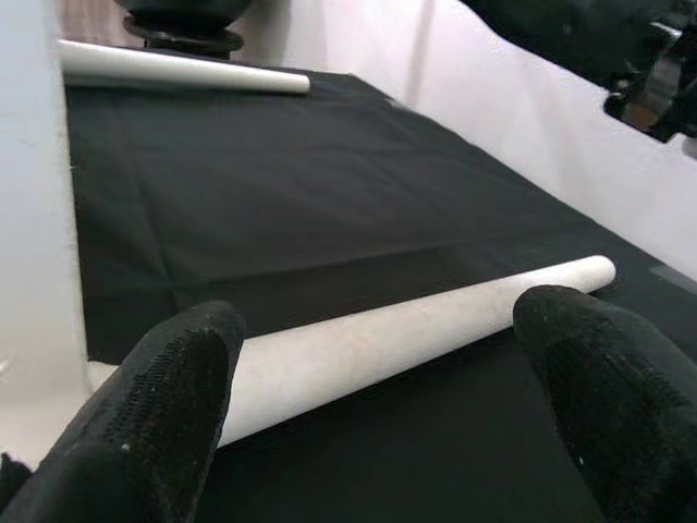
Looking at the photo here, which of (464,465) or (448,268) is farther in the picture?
(448,268)

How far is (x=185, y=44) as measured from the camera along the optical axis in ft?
3.41

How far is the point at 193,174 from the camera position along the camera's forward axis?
16.32 inches

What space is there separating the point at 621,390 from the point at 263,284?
0.25m

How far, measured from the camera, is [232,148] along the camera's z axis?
0.48m

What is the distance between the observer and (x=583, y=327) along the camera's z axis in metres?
0.08

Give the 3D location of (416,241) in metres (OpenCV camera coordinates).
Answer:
(0.058, -0.018, 0.399)

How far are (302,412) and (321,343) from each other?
3.2 cm

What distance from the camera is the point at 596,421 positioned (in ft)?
0.24

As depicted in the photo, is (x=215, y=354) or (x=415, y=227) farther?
(x=415, y=227)

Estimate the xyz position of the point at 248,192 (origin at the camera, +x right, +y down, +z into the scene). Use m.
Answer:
(-0.095, -0.063, 0.409)

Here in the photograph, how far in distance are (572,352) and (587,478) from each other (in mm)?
22

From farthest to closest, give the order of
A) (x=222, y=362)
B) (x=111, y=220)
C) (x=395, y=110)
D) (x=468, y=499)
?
(x=395, y=110) → (x=111, y=220) → (x=468, y=499) → (x=222, y=362)

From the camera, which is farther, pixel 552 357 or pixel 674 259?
pixel 674 259

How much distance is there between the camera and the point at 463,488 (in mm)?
194

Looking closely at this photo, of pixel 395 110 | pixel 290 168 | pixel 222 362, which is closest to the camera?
pixel 222 362

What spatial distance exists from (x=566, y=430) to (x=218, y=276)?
25.2 centimetres

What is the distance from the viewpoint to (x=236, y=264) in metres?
0.31

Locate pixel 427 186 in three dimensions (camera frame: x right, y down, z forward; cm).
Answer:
(8.8, -8.6, 51.9)

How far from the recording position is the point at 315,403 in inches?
7.92

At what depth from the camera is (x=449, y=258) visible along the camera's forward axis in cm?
38.5

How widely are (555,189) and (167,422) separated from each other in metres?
0.65

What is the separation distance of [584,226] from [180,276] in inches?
17.69
